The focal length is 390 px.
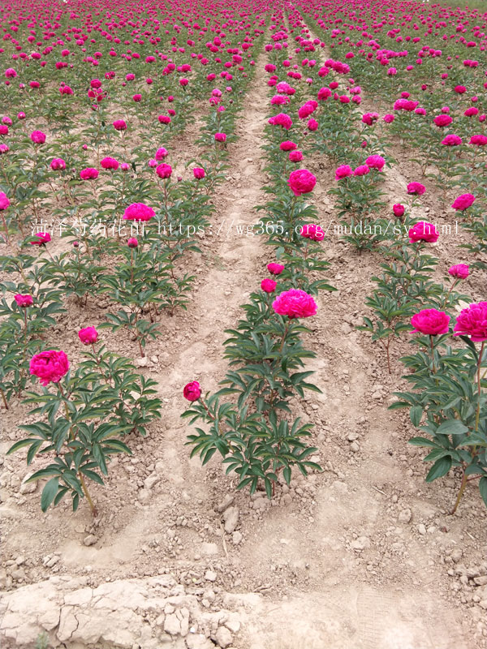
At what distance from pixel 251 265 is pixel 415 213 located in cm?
252

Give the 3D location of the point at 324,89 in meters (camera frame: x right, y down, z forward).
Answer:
(1.25, -3.63, 6.08)

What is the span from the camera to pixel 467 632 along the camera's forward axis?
76.9 inches

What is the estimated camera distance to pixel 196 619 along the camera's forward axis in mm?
1990

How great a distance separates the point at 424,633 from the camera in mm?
1962

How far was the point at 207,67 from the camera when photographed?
11055 millimetres

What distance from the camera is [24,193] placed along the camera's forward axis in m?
5.09

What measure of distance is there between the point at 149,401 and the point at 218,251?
8.73 feet

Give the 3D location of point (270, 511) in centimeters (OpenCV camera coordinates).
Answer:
(18, 123, 258)

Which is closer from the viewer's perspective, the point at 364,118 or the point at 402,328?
the point at 402,328

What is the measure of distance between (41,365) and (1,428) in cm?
153

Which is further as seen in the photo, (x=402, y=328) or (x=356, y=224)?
(x=356, y=224)

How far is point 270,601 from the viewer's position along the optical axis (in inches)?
84.2

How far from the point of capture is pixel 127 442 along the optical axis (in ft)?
9.77

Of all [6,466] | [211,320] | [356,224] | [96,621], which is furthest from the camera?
[356,224]

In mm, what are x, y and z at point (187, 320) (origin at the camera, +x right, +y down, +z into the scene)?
(-583, -38, 4121)

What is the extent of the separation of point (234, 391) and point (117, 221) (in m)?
3.62

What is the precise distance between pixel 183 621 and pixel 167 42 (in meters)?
15.3

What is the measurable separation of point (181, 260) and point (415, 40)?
10.1 meters

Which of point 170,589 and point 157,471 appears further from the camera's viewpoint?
point 157,471

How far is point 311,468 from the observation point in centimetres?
282

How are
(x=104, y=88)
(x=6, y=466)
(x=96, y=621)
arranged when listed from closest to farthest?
(x=96, y=621) < (x=6, y=466) < (x=104, y=88)

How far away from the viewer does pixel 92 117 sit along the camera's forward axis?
281 inches
